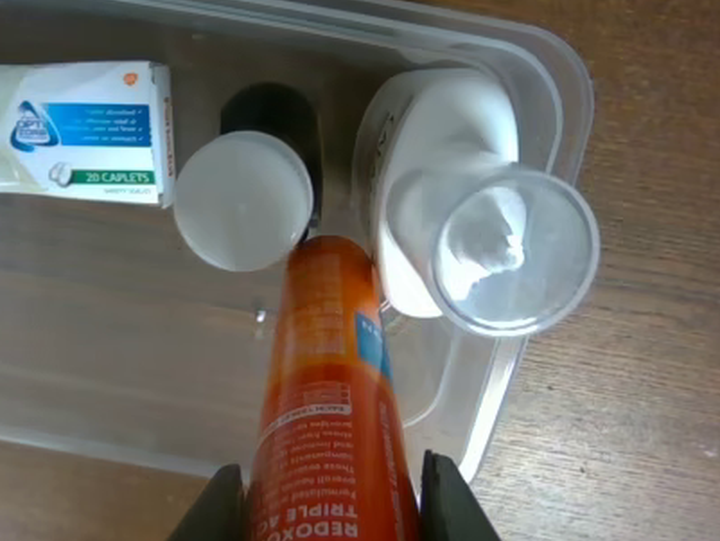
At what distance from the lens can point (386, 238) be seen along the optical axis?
0.464 ft

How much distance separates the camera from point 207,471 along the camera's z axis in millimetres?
287

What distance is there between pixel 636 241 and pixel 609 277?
18mm

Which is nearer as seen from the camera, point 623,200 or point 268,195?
point 268,195

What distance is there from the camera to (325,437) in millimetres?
82

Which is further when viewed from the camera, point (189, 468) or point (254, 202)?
point (189, 468)

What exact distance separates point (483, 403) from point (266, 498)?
0.22 metres

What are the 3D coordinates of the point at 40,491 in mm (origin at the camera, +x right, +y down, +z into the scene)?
(-168, 116, 287)

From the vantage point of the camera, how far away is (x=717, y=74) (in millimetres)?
236

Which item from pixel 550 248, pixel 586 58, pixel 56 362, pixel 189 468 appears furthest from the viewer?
pixel 189 468

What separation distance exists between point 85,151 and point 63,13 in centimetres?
6.4

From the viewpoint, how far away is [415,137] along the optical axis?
0.14 metres

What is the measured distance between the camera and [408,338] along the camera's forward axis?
0.27m

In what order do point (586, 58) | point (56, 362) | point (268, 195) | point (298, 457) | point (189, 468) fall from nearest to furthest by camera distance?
point (298, 457)
point (268, 195)
point (586, 58)
point (56, 362)
point (189, 468)

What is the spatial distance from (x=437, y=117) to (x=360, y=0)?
0.355 feet

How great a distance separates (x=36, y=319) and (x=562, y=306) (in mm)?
242

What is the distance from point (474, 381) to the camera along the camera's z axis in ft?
0.90

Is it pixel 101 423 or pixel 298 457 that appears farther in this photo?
pixel 101 423

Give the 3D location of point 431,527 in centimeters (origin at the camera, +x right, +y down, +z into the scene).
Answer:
(0.9, 3.2, 7.2)

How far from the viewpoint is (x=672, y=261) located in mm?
259

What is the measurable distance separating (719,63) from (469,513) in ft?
0.76

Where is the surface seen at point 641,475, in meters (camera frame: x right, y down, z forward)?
(0.136, 0.100, 0.294)

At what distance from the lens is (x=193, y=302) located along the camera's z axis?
0.26 m
